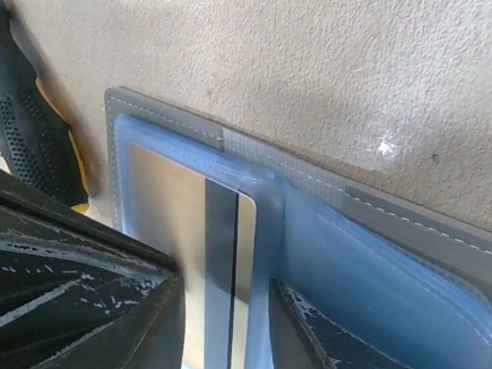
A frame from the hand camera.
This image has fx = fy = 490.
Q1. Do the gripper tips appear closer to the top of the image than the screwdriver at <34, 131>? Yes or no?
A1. no

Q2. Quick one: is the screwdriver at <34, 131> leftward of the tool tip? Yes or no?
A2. yes

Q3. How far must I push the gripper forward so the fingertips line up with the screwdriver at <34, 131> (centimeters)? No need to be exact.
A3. 7 cm

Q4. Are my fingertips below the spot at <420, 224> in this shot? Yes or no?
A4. yes

